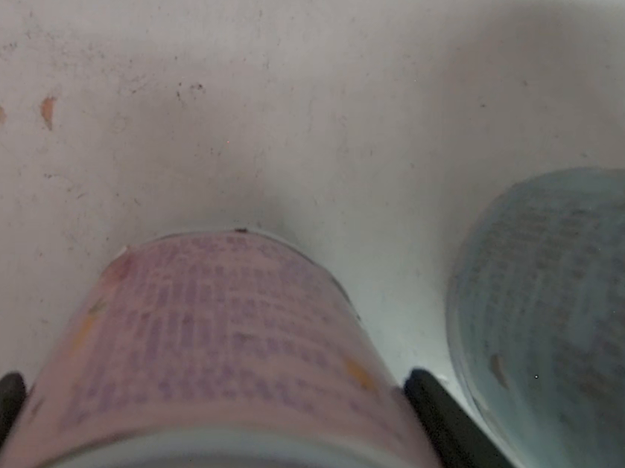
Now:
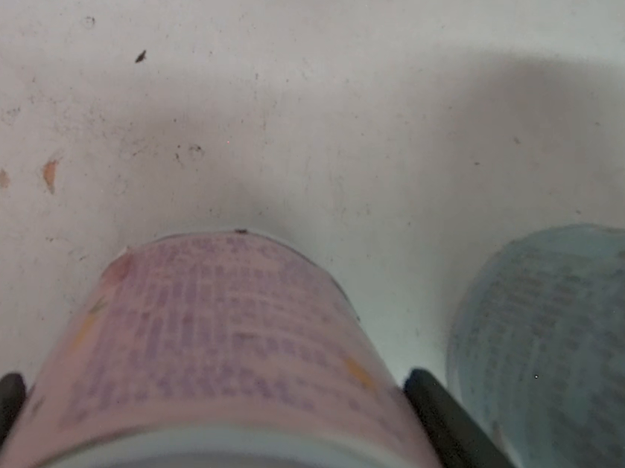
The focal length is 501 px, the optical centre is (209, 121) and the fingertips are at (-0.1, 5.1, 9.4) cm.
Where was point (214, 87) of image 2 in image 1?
[216, 24]
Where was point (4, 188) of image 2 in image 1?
[0, 124]
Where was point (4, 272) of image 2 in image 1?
[1, 208]
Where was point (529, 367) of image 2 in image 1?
[531, 300]
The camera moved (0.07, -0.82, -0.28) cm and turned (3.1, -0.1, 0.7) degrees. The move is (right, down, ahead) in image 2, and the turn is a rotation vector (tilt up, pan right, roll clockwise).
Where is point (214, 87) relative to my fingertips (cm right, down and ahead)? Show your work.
Match in image 1: (216, 24)
Lens distortion: small, but non-square pixels can throw off triangulation
Depth ≈ 13.8 cm
Right of the camera = (x − centre x) × depth / focal length = (214 − 209) × 13.8 / 501 = 0.1 cm
Down from the camera = (y − centre y) × depth / focal length = (87 − 121) × 13.8 / 501 = -0.9 cm
Offset = (right, down, depth) − fingertips = (0.1, -0.9, 13.8) − (-0.1, 5.1, 9.4) = (0.2, -6.0, 4.4) cm
If I closed now, would that point be between the fingertips? no
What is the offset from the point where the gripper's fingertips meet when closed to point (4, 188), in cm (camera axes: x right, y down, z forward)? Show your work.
Match in image 1: (0, 124)
Lens distortion: small, but non-square pixels can throw off triangulation
Depth ≈ 13.4 cm
Right of the camera = (x − centre x) × depth / focal length = (4 − 209) × 13.4 / 501 = -5.5 cm
Down from the camera = (y − centre y) × depth / focal length = (188 − 121) × 13.4 / 501 = 1.8 cm
Offset = (right, down, depth) − fingertips = (-5.5, 1.8, 13.4) − (-0.1, 5.1, 9.4) = (-5.4, -3.3, 4.0) cm
If I closed now, would that point be between the fingertips? no
